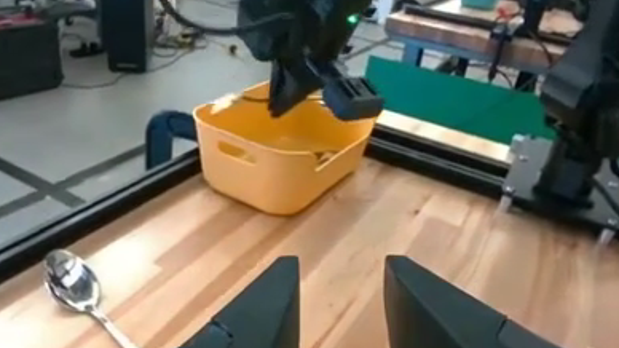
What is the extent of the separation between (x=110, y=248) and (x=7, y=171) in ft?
6.570

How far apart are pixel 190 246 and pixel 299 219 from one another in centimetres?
11.5

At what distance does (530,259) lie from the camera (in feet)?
1.666

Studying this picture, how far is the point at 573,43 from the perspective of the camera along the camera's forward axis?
0.536 m

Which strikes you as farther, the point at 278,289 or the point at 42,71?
the point at 42,71

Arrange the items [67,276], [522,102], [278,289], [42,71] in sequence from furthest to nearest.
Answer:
[42,71] → [522,102] → [67,276] → [278,289]

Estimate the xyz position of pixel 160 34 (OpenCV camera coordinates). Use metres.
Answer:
(-1.202, -1.120, 4.159)

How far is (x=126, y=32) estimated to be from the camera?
3.402m

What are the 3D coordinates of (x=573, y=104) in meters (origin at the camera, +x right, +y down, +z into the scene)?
(0.261, -0.068, 0.516)

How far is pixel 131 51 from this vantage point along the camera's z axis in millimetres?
3444

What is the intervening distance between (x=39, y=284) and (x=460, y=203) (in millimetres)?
434

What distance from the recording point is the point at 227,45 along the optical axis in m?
4.237

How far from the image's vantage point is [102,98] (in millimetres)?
2980

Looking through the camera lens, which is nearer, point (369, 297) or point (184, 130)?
point (369, 297)

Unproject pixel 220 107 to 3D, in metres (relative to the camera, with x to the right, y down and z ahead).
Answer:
(-0.099, -0.073, 0.576)

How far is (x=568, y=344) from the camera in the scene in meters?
0.407

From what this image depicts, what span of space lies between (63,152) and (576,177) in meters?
2.264

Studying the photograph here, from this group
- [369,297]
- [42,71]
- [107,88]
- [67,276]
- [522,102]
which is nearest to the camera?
[67,276]

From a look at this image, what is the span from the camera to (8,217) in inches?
72.25

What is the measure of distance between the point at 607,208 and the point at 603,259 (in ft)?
0.234

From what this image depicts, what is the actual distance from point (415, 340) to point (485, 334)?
1.7 cm

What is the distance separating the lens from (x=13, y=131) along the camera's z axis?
2.463 meters

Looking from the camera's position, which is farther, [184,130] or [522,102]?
[522,102]
